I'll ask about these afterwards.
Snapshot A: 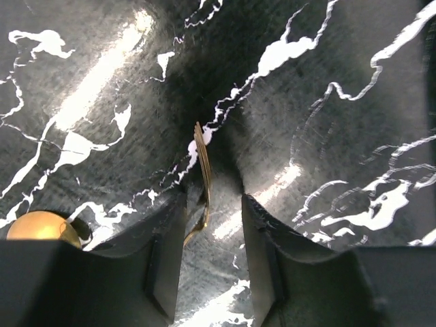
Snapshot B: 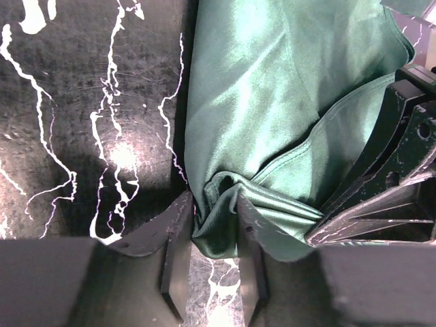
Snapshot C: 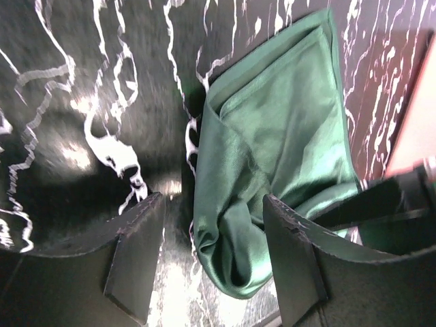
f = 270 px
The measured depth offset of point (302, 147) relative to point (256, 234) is 5.7 centimeters.
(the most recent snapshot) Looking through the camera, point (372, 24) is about 27.0 centimeters away.
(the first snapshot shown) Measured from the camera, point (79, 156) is 13.5 centimeters away.
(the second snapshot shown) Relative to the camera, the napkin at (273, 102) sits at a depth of 17.4 centimeters.
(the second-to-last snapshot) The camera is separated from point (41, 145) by 11.3 centimeters.
